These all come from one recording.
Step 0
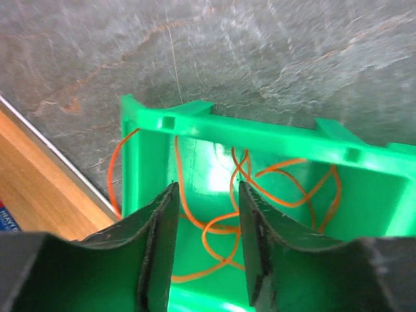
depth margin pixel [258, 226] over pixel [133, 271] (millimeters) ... 30
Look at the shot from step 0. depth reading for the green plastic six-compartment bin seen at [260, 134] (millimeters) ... 121
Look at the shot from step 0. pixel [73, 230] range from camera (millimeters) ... 256
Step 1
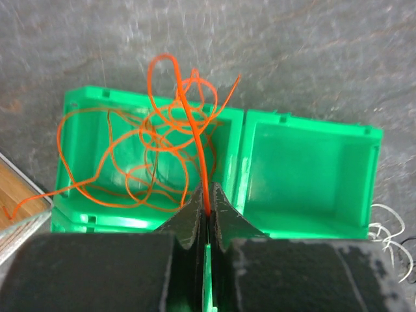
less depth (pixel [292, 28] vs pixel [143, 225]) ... pixel [143, 225]
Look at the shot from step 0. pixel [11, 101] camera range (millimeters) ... 243
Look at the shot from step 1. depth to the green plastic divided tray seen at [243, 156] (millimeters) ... 235
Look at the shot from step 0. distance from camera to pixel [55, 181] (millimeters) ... 244
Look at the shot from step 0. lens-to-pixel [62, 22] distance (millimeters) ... 209
